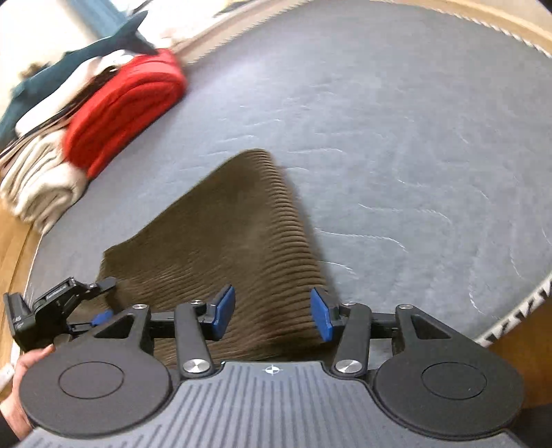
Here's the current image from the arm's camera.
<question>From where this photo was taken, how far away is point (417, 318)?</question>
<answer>Point (417, 318) lies at roughly 8.2 cm from the camera.</answer>
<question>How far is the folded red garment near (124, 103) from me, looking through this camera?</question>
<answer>In camera coordinates, the folded red garment near (124, 103) has a depth of 78.4 cm.</answer>
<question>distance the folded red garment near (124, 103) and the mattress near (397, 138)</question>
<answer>The direct distance between the folded red garment near (124, 103) and the mattress near (397, 138) works out to 98.5 cm.</answer>
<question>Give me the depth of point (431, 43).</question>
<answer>The camera sees point (431, 43) at a depth of 37.7 cm.</answer>
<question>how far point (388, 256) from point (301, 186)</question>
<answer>The straight-line distance between point (388, 256) and point (301, 186) is 14.7 cm.</answer>
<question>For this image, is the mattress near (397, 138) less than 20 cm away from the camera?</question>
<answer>Nope</answer>
